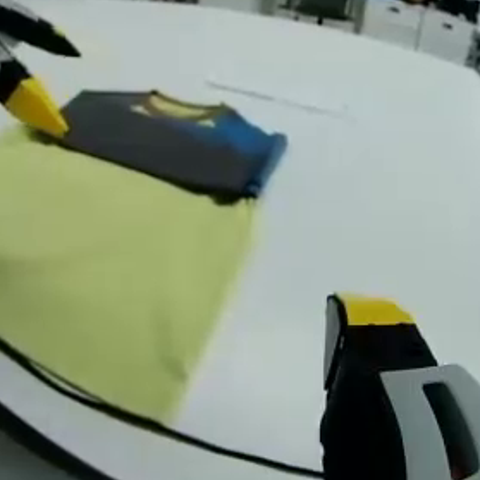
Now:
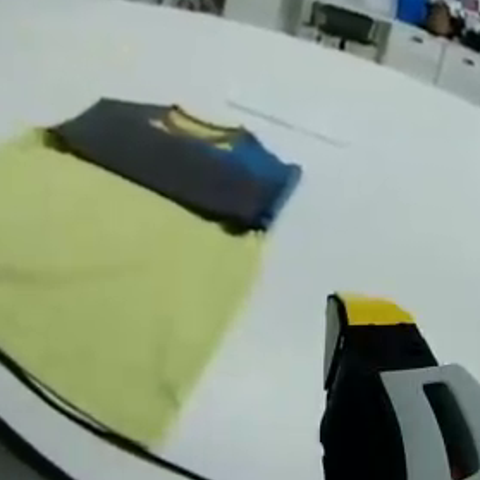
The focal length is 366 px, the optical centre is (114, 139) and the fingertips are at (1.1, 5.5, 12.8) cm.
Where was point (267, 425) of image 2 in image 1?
[277, 390]
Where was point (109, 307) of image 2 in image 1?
[106, 286]
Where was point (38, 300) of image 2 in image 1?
[36, 287]
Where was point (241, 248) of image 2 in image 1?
[233, 218]
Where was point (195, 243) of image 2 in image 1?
[185, 217]
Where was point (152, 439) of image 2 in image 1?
[163, 415]
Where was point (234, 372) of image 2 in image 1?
[237, 339]
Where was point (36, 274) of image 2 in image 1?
[32, 261]
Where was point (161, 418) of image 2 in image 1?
[168, 393]
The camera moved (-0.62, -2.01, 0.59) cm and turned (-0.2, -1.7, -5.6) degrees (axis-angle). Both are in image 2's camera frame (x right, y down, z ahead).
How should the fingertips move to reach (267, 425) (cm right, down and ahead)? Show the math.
Same point in image 1: (277, 390)
Lens distortion: too large to triangulate
Depth ~ 19.2 cm
Right of the camera ~ 11.4 cm
Down from the camera ~ 21.4 cm
Offset = (right, down, depth) - fingertips = (11.4, 21.4, 19.2) - (1.1, 5.5, 12.8) = (10.3, 15.9, 6.4) cm
Would the fingertips close on that exact spot? no
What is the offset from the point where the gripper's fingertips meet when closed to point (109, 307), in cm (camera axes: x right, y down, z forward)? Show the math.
Same point in image 1: (106, 286)
Lens distortion: too large to triangulate
Depth ~ 29.5 cm
Right of the camera ~ -0.5 cm
Down from the camera ~ 14.6 cm
Offset = (right, down, depth) - fingertips = (-0.5, 14.6, 29.5) - (1.1, 5.5, 12.8) = (-1.6, 9.1, 16.7) cm
Would the fingertips close on that exact spot? no
